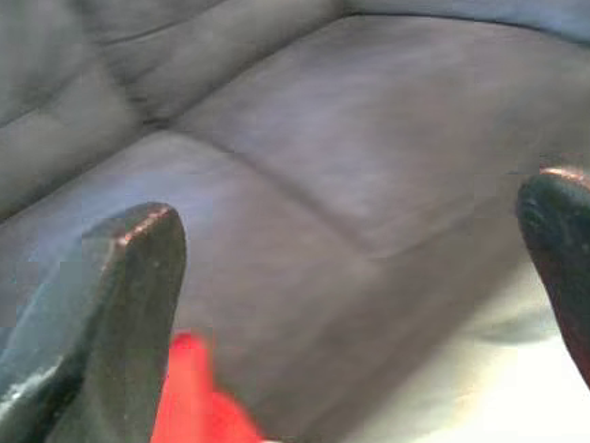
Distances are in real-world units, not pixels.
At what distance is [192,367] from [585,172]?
476 mm

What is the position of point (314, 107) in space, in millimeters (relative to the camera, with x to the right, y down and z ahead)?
(27, -172, 826)

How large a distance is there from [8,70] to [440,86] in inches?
26.43

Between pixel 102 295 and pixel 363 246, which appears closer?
pixel 102 295

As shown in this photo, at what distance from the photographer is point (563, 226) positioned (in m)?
0.085

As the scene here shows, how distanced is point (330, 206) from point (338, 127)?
0.148 m

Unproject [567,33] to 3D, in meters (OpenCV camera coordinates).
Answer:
(0.423, -0.293, 0.850)

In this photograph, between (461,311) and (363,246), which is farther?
(461,311)

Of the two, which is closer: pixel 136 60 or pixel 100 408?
pixel 100 408

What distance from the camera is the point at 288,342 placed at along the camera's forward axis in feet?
1.994

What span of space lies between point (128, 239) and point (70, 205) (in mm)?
816

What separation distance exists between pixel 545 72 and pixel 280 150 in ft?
1.365

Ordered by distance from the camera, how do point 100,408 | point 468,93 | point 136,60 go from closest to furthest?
point 100,408 → point 468,93 → point 136,60

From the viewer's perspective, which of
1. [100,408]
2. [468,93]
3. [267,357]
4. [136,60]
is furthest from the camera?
[136,60]

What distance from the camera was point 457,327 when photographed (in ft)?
2.978

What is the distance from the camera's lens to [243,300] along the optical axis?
600mm

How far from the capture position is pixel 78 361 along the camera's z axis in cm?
5.8

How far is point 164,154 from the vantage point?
857mm

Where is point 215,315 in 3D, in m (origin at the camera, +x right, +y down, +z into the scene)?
(-0.086, 0.101, 0.587)

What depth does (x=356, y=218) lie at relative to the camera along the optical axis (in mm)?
677

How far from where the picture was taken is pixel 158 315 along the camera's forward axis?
83mm

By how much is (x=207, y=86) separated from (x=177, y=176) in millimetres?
279

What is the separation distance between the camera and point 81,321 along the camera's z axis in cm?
6.0
